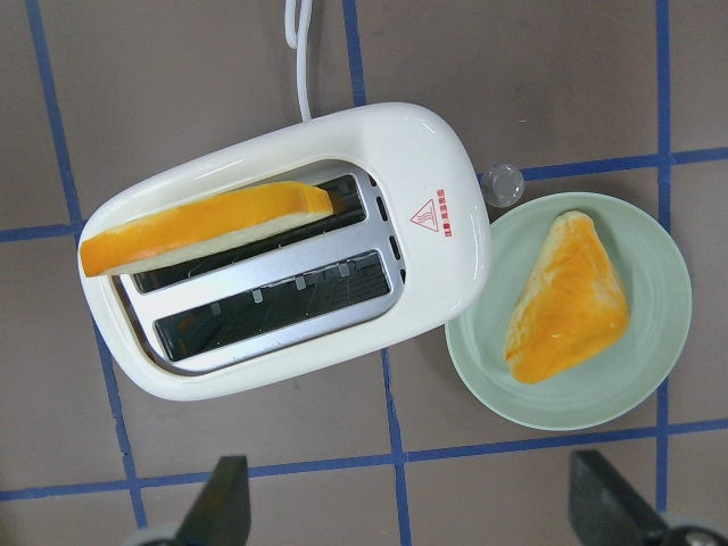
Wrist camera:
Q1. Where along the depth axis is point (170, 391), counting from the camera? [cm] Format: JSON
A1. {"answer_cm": 29.5}

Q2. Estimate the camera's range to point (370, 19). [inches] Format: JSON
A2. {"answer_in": 15.9}

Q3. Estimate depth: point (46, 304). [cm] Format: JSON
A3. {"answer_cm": 45.6}

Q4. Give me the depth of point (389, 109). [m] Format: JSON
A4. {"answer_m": 0.267}

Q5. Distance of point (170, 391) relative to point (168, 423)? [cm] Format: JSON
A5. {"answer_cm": 20.6}

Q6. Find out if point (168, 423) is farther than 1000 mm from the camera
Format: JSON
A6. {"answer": false}

